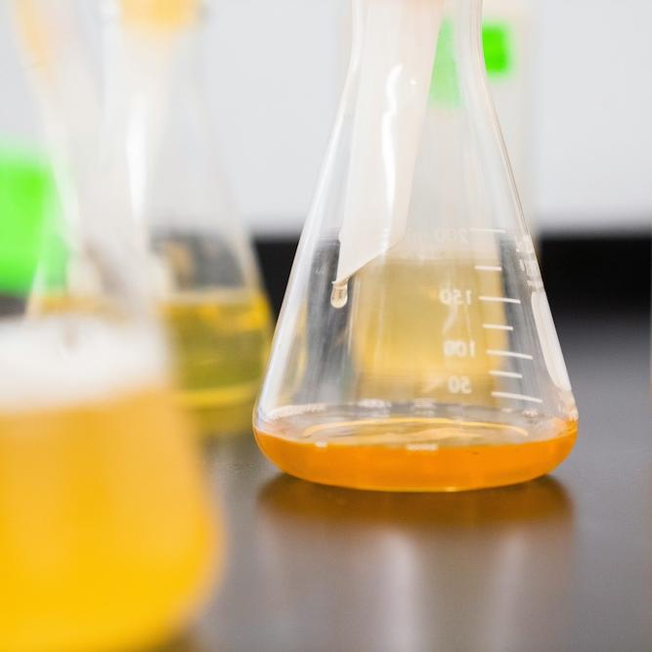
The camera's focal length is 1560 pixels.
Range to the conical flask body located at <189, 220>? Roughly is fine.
0.51 metres
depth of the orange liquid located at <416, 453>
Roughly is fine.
0.38 metres
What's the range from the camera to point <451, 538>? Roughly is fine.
0.36 metres
